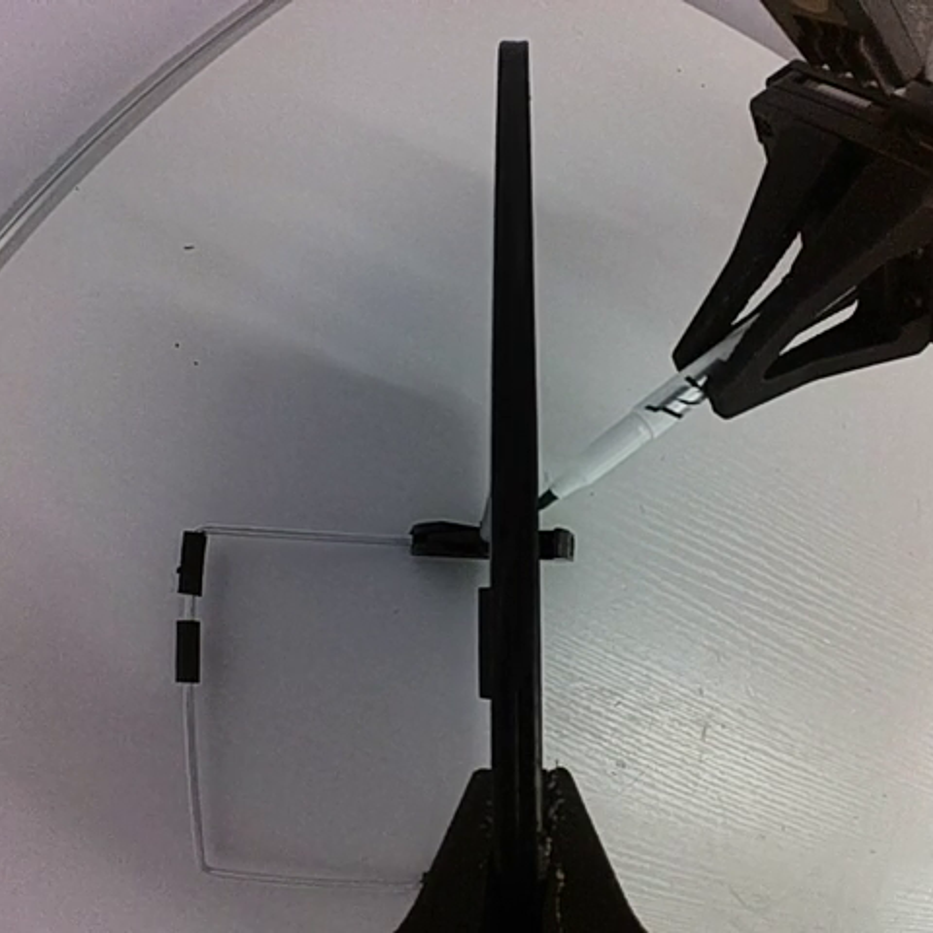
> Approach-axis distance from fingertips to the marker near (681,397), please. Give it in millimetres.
Around 99 mm.
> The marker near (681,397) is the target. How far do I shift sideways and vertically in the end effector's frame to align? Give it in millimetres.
Right: 40 mm and up: 27 mm.
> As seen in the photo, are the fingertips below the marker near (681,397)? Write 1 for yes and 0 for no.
1.
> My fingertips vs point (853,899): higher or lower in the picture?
Higher.
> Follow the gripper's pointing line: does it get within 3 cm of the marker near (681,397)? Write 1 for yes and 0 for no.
0
